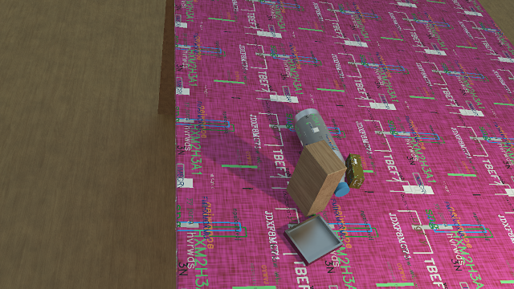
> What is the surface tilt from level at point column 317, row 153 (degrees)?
1 degree.
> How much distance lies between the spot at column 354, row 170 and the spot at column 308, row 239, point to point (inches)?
7 in.
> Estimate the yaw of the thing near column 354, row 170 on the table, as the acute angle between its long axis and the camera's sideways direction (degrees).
90 degrees.
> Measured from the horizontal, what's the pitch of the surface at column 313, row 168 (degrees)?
90 degrees.
